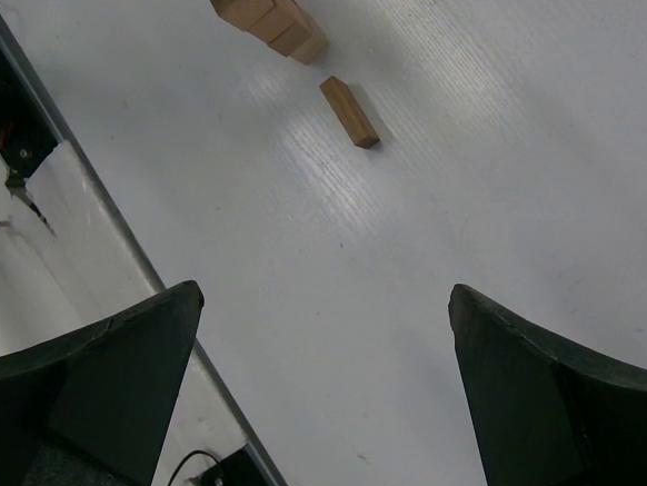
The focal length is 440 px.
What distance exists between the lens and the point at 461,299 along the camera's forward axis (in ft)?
0.440

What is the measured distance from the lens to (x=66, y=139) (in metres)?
0.525

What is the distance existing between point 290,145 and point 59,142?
1.007 ft

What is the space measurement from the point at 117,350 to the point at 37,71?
57.7 cm

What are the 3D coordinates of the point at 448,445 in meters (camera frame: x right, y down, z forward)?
(0.106, 0.171, 0.366)

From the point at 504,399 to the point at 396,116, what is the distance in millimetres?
297

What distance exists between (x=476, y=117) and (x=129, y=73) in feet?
1.201

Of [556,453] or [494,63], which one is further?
[494,63]

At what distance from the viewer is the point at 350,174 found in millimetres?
380

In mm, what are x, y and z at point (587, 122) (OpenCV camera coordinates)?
(188, -86, 302)

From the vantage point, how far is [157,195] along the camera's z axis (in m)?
0.473

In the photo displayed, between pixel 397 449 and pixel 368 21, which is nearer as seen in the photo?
pixel 368 21

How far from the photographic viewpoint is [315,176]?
39.4cm

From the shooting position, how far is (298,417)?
42.6 cm

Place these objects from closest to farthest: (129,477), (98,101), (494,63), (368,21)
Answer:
1. (129,477)
2. (494,63)
3. (368,21)
4. (98,101)

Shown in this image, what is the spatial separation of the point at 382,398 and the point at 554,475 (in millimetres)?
327

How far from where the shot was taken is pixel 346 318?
394 mm

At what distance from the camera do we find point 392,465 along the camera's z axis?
0.389 meters

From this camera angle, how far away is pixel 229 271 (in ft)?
1.454

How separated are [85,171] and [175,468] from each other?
1.163ft

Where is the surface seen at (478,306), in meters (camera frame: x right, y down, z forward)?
(0.042, 0.017, 0.118)

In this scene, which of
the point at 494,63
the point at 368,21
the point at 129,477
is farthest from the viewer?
the point at 368,21

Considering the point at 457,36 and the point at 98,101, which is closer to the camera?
the point at 457,36
